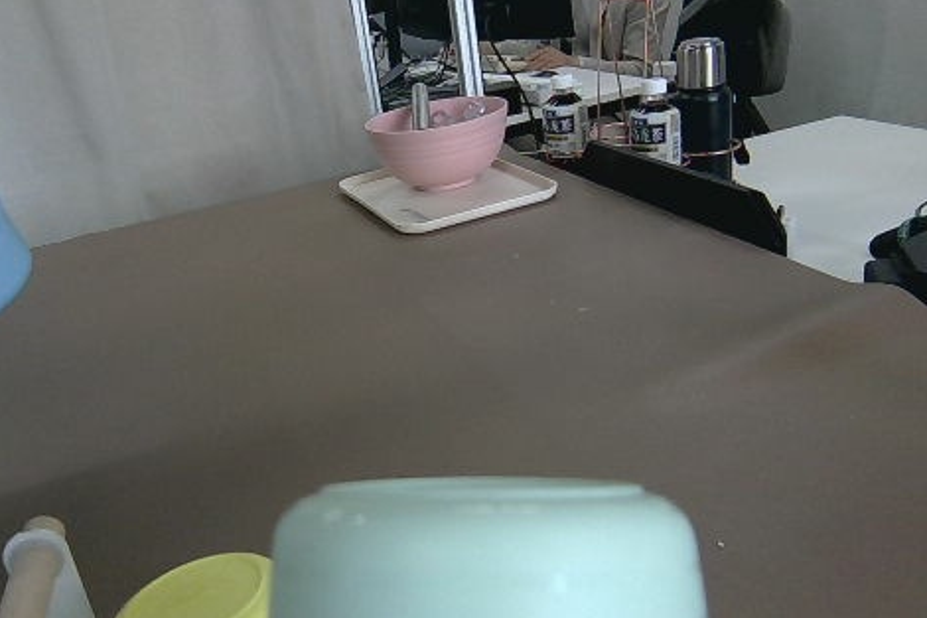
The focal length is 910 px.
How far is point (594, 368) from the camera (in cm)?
70.8
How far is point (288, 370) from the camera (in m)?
0.800
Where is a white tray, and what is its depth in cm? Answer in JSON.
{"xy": [503, 188], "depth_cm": 119.4}
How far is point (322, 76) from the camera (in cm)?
193.8
